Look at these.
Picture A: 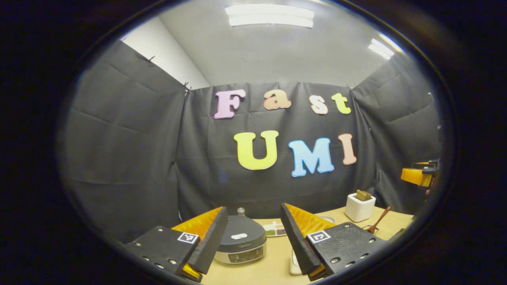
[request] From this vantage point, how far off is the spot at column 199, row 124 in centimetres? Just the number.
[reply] 117.8
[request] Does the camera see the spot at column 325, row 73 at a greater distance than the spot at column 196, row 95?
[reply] Yes
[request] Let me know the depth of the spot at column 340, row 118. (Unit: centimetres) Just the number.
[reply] 109.0
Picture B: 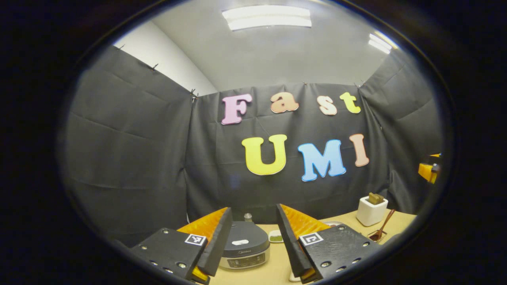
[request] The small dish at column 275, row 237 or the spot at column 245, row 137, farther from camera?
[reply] spot at column 245, row 137
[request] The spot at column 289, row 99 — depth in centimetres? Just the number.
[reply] 118.3
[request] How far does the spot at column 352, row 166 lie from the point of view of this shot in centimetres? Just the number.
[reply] 85.9
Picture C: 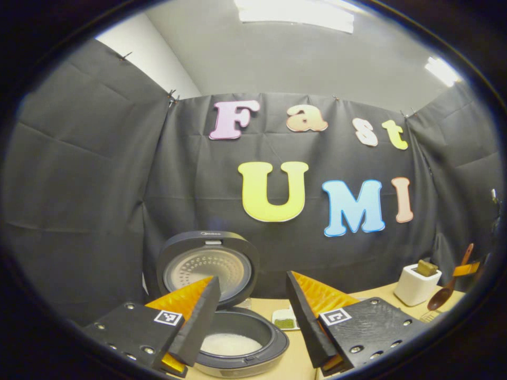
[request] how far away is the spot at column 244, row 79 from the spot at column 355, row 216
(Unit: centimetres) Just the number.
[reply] 344.4
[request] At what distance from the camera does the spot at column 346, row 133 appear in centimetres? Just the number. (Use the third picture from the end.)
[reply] 103.8
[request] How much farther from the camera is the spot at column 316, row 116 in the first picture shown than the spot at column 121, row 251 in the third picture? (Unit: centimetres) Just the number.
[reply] 47.2
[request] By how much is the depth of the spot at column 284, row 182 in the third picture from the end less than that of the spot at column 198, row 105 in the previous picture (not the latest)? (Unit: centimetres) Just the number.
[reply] 38.7
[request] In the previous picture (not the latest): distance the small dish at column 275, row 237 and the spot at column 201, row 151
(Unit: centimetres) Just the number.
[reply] 101.3
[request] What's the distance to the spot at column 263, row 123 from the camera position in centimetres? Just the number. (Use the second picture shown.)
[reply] 113.8
